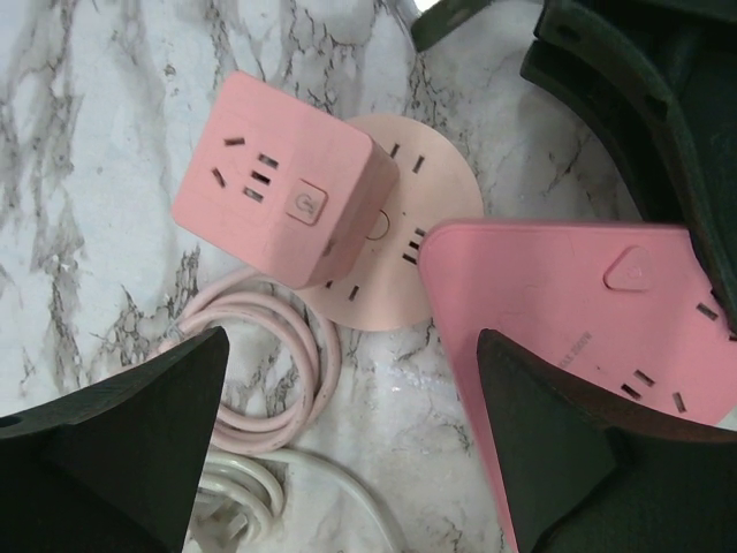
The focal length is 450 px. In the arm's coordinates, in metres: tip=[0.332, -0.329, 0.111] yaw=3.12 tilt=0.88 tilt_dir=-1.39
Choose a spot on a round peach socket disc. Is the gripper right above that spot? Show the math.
Round peach socket disc: at (382, 296)
Where the gripper would land: (390, 319)
Offset right in the image ≈ -0.004 m
Offset up in the image ≈ 0.010 m
Image right, in the arm's axes = (cos(yaw), sin(yaw)) = (cos(3.12), sin(3.12)) = (-1.000, 0.022)
Image up, in the arm's axes = (-sin(yaw), cos(yaw)) = (-0.022, -1.000)
Move = offset right × image right + offset up × image up = -0.004 × (-1.000, 0.022) + 0.010 × (-0.022, -1.000) = (0.004, -0.010) m
Target = tip + move = (0.332, -0.329) + (0.004, -0.010) = (0.336, -0.339) m
Distance to move = √(0.004² + (-0.010)²) = 0.011 m
Lined up (within 0.02 m)? 0.011 < 0.02, so yes
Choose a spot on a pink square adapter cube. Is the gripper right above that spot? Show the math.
Pink square adapter cube: at (288, 184)
Where the gripper would land: (390, 319)
Offset right in the image ≈ -0.024 m
Offset up in the image ≈ 0.051 m
Image right, in the arm's axes = (cos(yaw), sin(yaw)) = (cos(3.12), sin(3.12)) = (-1.000, 0.022)
Image up, in the arm's axes = (-sin(yaw), cos(yaw)) = (-0.022, -1.000)
Move = offset right × image right + offset up × image up = -0.024 × (-1.000, 0.022) + 0.051 × (-0.022, -1.000) = (0.023, -0.052) m
Target = tip + move = (0.332, -0.329) + (0.023, -0.052) = (0.355, -0.381) m
Distance to move = √(0.023² + (-0.052)²) = 0.057 m
Lined up (within 0.02 m)? 0.057 ≥ 0.02, so no
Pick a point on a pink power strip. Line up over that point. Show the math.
Pink power strip: at (613, 302)
Where the gripper would land: (390, 319)
Offset right in the image ≈ 0.084 m
Offset up in the image ≈ 0.012 m
Image right, in the arm's axes = (cos(yaw), sin(yaw)) = (cos(3.12), sin(3.12)) = (-1.000, 0.022)
Image up, in the arm's axes = (-sin(yaw), cos(yaw)) = (-0.022, -1.000)
Move = offset right × image right + offset up × image up = 0.084 × (-1.000, 0.022) + 0.012 × (-0.022, -1.000) = (-0.084, -0.010) m
Target = tip + move = (0.332, -0.329) + (-0.084, -0.010) = (0.248, -0.339) m
Distance to move = √((-0.084)² + (-0.010)²) = 0.085 m
Lined up before moving (within 0.02 m)? 0.085 ≥ 0.02, so no
